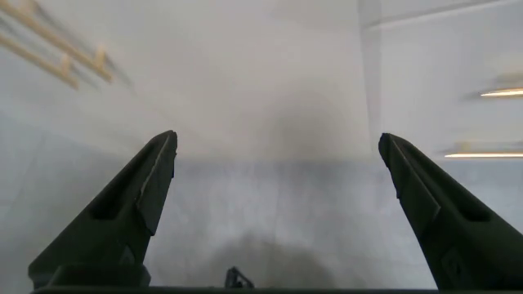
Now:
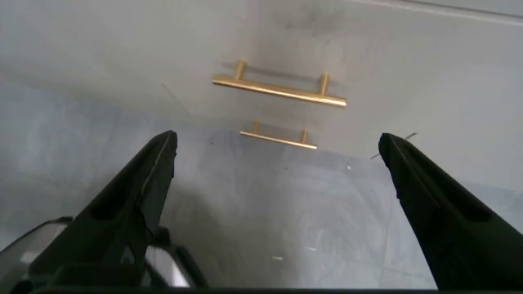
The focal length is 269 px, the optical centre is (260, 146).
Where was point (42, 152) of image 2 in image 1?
[225, 215]
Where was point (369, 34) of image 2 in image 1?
out of view
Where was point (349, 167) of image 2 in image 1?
out of view
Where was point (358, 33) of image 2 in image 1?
out of view
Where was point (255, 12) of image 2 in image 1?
out of view
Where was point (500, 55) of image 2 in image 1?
out of view
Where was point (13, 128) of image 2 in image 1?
[198, 199]
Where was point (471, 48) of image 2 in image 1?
out of view
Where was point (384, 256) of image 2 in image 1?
out of view
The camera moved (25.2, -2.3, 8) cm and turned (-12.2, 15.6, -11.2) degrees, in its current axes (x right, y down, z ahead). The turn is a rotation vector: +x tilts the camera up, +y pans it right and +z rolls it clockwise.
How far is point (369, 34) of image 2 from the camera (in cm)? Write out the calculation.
Same point in image 1: out of view, so can't triangulate
Estimated depth ≈ 23.1 cm
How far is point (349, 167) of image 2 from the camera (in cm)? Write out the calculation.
Same point in image 1: out of view, so can't triangulate
Estimated depth ≈ 69.6 cm
